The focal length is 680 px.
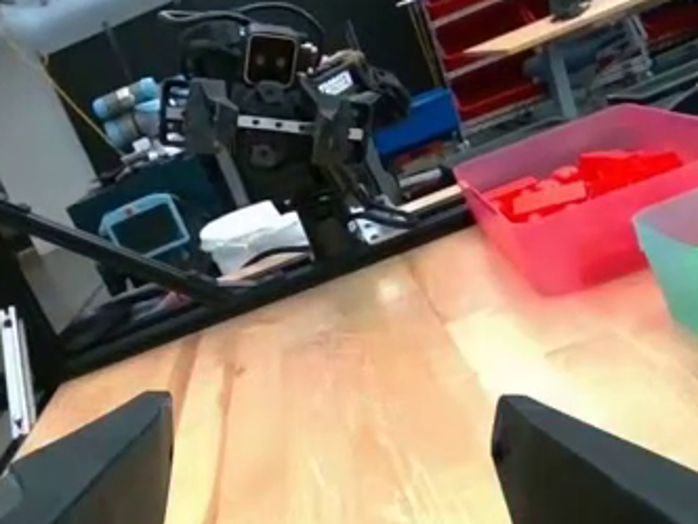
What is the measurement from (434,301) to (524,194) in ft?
0.48

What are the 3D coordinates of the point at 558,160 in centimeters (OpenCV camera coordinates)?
(21.4, -10.3, 73.4)

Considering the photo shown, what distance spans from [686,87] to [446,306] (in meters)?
2.17

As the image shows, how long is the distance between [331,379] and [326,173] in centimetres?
25.5

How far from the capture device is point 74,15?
183.64 inches

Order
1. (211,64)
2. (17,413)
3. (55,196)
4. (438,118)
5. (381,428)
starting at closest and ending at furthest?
(381,428), (211,64), (17,413), (438,118), (55,196)

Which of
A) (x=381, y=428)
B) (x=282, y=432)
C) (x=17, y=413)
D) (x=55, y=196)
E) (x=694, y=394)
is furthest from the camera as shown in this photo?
(x=55, y=196)

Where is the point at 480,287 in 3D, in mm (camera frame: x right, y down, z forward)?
(112, 23, 602)

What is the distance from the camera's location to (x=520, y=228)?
523 millimetres

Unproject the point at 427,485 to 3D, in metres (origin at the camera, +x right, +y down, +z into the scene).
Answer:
(0.043, 0.125, 0.380)

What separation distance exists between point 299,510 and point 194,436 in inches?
6.30

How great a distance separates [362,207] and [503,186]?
162mm

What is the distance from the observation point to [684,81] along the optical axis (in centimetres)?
240.0

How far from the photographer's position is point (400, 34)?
441.2 cm

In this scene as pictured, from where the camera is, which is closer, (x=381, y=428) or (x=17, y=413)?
(x=381, y=428)

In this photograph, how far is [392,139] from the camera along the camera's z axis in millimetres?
4100

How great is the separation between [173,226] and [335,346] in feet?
7.20

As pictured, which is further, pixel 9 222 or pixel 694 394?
pixel 9 222

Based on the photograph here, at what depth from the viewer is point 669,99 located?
2.40m

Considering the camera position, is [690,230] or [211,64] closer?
[690,230]

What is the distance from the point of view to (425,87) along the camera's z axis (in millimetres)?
4482

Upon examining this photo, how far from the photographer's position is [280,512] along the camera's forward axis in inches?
15.76

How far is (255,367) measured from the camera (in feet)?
2.00
